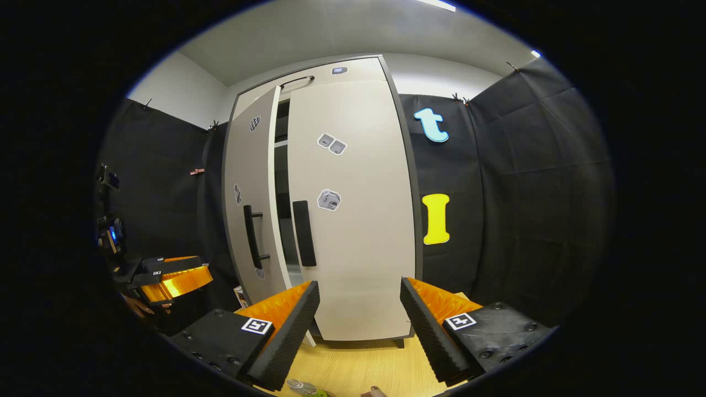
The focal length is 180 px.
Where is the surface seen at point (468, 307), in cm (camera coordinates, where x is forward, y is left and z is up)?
(7.3, -7.0, -7.3)

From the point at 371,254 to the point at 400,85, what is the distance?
4.245ft

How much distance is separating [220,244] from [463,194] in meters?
1.506

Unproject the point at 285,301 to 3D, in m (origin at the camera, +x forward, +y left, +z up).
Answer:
(0.102, 0.050, -0.080)

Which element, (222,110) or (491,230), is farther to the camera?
(222,110)

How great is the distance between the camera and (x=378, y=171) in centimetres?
35.9

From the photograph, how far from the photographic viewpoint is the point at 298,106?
0.390m

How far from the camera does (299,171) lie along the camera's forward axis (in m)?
0.384

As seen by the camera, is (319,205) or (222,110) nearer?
(319,205)

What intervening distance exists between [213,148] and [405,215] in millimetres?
1244

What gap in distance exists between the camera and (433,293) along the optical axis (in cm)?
10.3

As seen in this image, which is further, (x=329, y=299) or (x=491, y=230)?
(x=491, y=230)

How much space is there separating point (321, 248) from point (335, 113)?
361 millimetres

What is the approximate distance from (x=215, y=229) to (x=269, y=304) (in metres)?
1.112

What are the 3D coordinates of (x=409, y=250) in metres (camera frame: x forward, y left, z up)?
(0.351, -0.117, -0.114)

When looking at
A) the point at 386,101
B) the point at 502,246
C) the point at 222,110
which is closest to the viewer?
the point at 386,101

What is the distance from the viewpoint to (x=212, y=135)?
0.827 m

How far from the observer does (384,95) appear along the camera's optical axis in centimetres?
35.3

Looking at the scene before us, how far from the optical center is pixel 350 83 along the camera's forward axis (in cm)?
36.8

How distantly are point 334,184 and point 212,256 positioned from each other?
1074 mm

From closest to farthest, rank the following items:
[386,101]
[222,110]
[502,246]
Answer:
[386,101] → [502,246] → [222,110]

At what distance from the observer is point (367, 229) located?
364mm

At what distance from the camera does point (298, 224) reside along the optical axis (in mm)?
368
